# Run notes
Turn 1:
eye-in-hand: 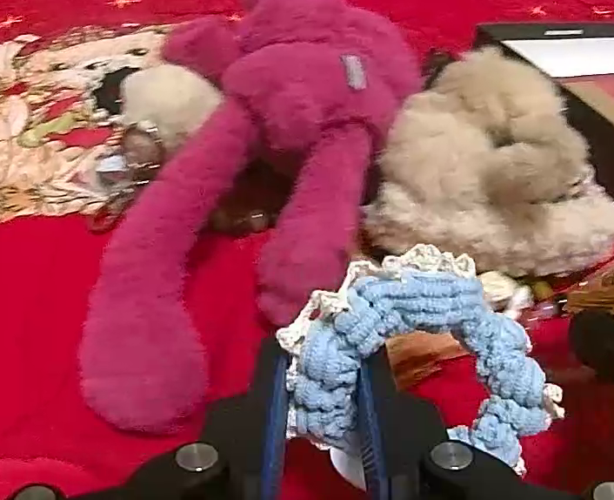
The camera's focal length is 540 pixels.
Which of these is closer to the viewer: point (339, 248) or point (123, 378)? point (123, 378)
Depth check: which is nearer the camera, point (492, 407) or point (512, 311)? point (492, 407)
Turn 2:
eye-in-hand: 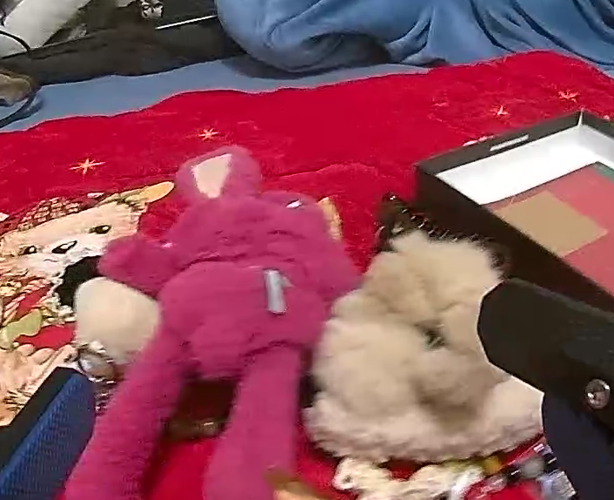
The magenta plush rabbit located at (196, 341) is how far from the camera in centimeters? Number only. 21.4
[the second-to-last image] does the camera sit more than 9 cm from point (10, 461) yes
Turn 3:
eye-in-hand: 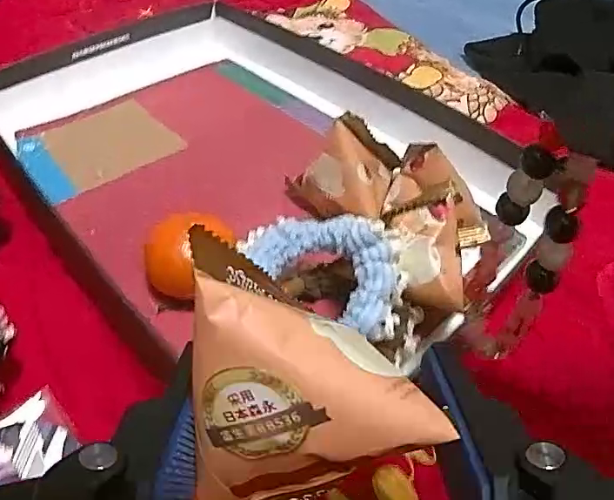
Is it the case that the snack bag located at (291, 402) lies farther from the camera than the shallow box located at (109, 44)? no
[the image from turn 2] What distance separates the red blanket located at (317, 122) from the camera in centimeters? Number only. 57.7
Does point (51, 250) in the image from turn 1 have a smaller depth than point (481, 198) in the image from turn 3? yes
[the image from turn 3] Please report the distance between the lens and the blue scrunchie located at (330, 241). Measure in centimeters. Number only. 20.3
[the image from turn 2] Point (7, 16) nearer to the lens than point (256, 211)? no
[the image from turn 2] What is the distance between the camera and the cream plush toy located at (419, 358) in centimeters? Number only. 21.0
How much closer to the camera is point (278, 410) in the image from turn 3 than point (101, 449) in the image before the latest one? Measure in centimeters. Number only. 10.8
